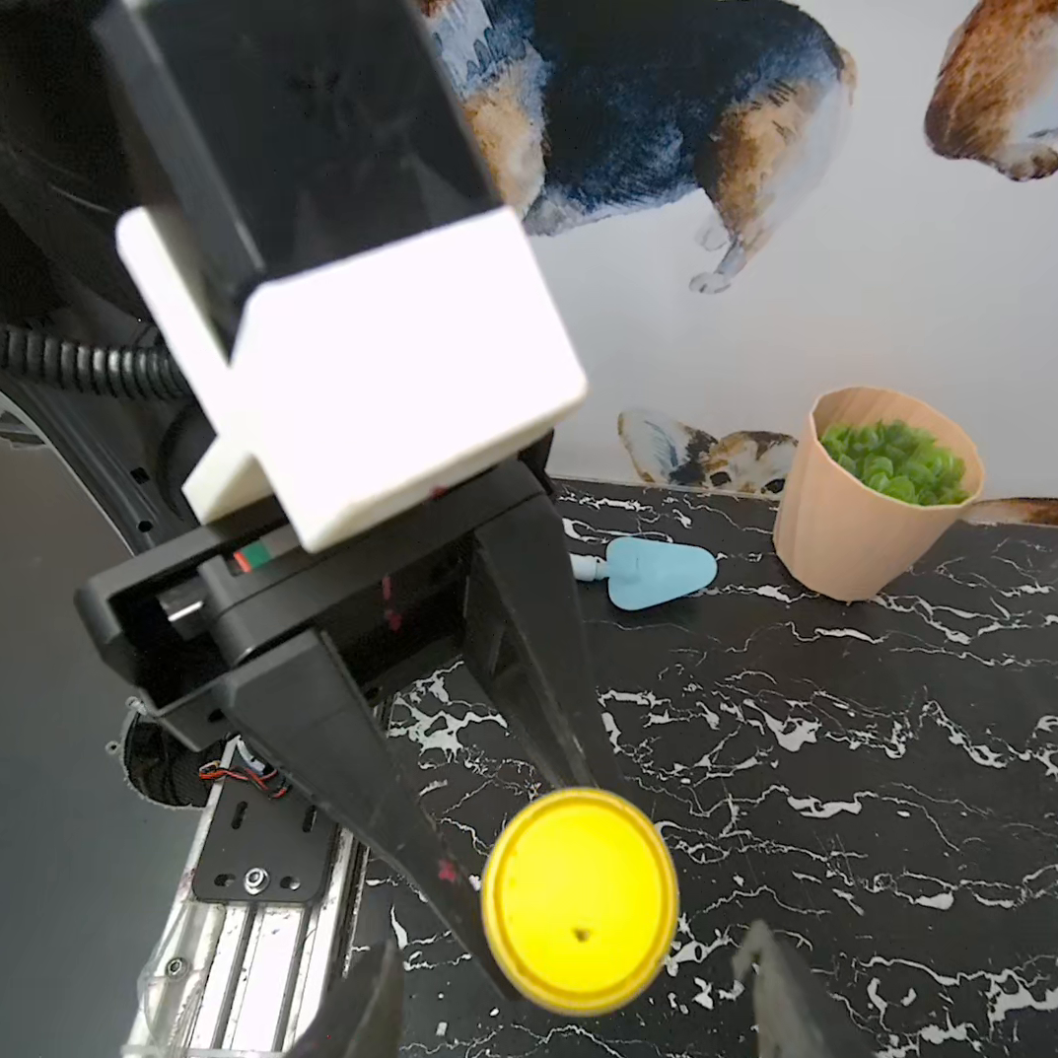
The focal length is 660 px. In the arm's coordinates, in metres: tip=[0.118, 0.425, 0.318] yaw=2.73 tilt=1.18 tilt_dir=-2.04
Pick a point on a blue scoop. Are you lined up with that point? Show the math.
Blue scoop: at (650, 575)
Going straight down, the gripper lands at: (576, 995)
Gap right in the picture ≈ 0.092 m
Gap up in the picture ≈ 0.339 m
Picture right, in the arm's axes = (cos(yaw), sin(yaw)) = (cos(2.73), sin(2.73)) = (-0.916, 0.400)
Picture up, in the arm's axes = (-sin(yaw), cos(yaw)) = (-0.400, -0.916)
Move = gap right * picture right + gap up * picture up = 0.092 * (-0.916, 0.400) + 0.339 * (-0.400, -0.916) = (-0.220, -0.274) m
New position = tip + move = (0.118, 0.425) + (-0.220, -0.274) = (-0.102, 0.151) m
Length of the move = sqrt((-0.220)^2 + (-0.274)^2) = 0.351 m
Lined up (within 0.02 m)? 0.351 >= 0.02, so no
